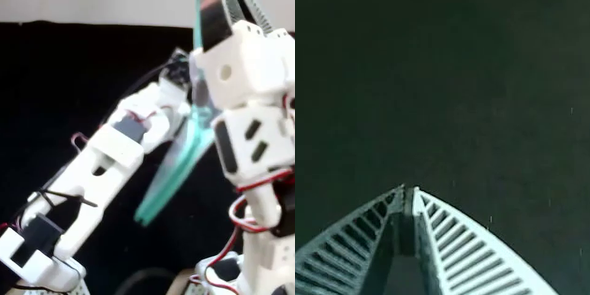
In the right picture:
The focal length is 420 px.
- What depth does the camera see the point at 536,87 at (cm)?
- 27 cm
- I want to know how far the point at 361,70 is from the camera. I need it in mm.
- 273 mm
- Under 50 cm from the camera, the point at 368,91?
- Yes
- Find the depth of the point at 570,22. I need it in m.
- 0.29 m
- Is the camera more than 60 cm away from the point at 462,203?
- No
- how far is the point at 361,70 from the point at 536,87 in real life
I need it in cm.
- 11 cm
